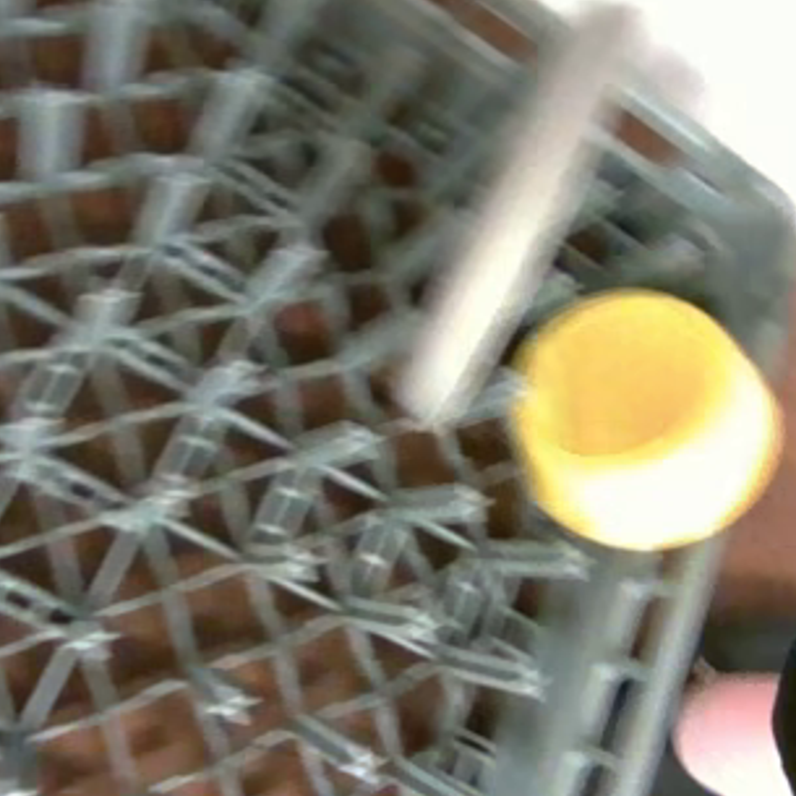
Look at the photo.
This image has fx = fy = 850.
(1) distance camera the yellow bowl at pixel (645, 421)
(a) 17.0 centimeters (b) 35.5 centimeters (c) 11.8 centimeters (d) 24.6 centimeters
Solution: b
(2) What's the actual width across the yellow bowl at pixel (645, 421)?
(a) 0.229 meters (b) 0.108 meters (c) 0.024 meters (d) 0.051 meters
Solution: b
